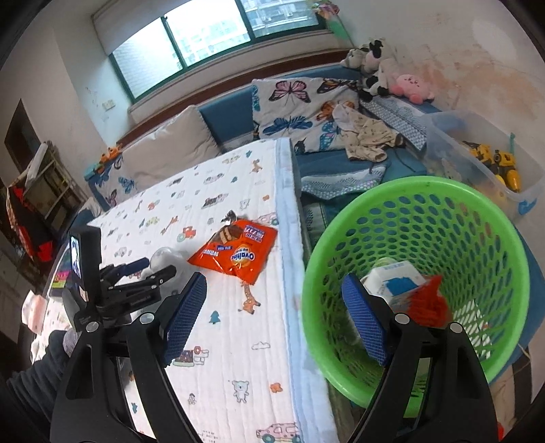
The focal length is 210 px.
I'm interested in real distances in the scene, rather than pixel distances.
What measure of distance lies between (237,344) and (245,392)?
0.059 meters

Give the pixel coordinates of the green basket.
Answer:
(494,218)

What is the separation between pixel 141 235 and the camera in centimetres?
41.4

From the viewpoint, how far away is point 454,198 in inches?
7.75

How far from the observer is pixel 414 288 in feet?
0.577

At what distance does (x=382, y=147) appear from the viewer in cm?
81.2

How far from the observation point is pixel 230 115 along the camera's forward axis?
42.97 inches

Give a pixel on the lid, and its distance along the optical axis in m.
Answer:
[163, 257], 0.273 m

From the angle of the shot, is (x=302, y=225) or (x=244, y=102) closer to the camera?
(x=302, y=225)

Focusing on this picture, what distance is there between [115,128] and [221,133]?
112.9cm

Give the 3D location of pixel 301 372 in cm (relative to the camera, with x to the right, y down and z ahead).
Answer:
(2.7, 14.8, 16.3)

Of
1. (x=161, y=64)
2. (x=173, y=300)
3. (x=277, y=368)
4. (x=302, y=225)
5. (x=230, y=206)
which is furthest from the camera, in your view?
(x=161, y=64)

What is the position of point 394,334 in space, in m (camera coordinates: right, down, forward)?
(0.049, 0.046, 0.065)

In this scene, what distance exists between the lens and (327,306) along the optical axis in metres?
0.214

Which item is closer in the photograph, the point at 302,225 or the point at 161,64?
the point at 302,225

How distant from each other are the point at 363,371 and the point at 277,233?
0.706 ft

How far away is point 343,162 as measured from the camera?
33.62 inches

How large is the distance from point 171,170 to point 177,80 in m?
1.051

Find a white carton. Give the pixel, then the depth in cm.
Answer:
[396,283], 18.1 cm

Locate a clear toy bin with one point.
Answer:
(483, 150)

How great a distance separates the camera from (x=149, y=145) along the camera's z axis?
40.61 inches
